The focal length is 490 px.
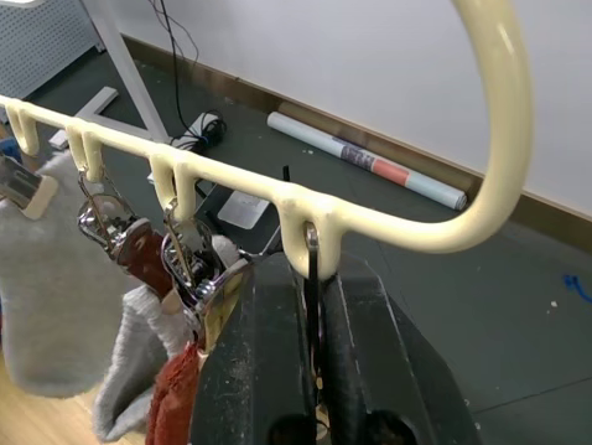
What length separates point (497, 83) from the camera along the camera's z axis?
67 mm

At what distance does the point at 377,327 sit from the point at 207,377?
0.03 meters

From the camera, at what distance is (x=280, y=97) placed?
1.40m

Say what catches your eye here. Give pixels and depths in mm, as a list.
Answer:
- small clip (310, 258): 84 mm

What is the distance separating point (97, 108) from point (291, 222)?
1.65 meters

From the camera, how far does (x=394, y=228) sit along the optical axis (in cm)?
8.1

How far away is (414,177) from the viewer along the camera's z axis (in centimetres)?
122.8

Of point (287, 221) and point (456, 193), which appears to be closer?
point (287, 221)

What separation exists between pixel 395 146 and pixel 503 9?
3.973 feet

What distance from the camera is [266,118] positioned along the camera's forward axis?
1469 mm

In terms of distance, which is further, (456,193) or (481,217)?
(456,193)

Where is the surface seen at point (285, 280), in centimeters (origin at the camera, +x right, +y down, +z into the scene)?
(-0.2, 1.0, 8.1)

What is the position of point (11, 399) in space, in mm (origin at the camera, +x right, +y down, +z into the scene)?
(-223, 139, 365)

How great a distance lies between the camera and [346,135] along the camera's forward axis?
132.9 centimetres

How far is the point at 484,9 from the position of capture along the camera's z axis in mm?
64

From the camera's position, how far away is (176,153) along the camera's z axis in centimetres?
9.9

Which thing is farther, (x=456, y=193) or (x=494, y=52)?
(x=456, y=193)
